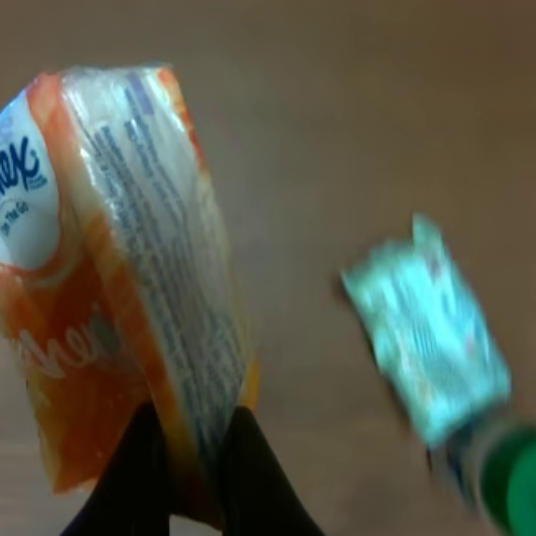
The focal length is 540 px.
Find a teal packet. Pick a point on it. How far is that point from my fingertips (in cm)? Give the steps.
Where the fingertips would meet: pixel (209, 434), depth ~ 9.5 cm
Teal packet: pixel (439, 360), depth ~ 35.5 cm
Ahead = object depth - fingertip depth = 35.5 - 9.5 = 26.0 cm
Right of the fingertips ~ 15.3 cm
Down from the fingertips ~ 4.7 cm
Distance = sqrt(ahead**2 + right**2 + down**2) = sqrt(26.0**2 + 15.3**2 + 4.7**2) = 30.5 cm
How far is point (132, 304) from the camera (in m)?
0.078
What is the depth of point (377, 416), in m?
0.371
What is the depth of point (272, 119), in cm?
39.0
